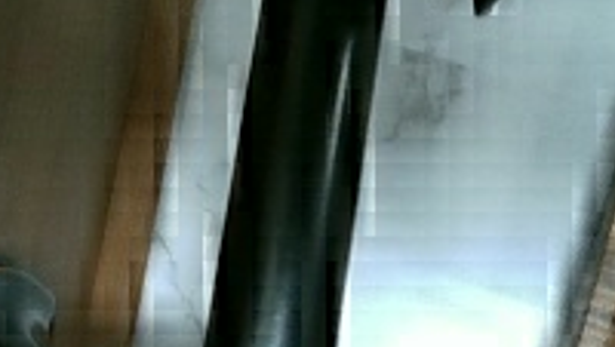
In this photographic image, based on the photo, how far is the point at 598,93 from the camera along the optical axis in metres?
0.228

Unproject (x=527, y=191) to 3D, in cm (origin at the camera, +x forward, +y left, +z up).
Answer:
(22.5, -5.2, -0.4)

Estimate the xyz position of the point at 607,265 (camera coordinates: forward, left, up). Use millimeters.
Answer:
(213, -66, -20)

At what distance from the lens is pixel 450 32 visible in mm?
235

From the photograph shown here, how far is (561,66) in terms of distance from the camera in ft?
0.755

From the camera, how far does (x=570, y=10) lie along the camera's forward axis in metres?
0.233

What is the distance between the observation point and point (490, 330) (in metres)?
0.220

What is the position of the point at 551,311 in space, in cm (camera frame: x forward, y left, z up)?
(21.9, -5.5, -3.1)

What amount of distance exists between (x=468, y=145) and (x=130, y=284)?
0.087 m

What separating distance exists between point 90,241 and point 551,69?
0.116 metres

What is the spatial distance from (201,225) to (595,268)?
0.298 ft

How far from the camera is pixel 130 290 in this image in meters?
0.221

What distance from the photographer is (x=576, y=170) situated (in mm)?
225

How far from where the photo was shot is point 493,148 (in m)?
0.228

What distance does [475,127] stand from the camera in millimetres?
229

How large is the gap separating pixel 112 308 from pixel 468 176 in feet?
0.292

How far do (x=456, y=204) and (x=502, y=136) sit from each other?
2.0 centimetres
